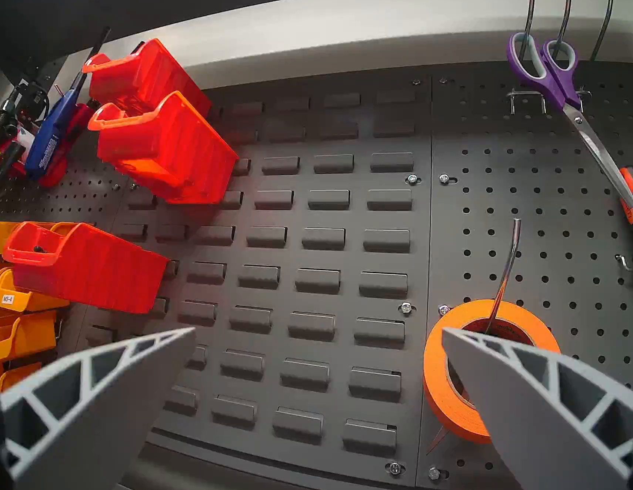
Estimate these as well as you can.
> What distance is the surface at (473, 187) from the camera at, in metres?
The depth is 0.394 m.
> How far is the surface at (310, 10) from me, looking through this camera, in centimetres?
That's 73.9 cm.
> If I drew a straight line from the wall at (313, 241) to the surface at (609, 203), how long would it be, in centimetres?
Roughly 32.7 cm in a straight line.
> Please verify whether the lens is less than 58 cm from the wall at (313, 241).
Yes
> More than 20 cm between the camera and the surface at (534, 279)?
Yes
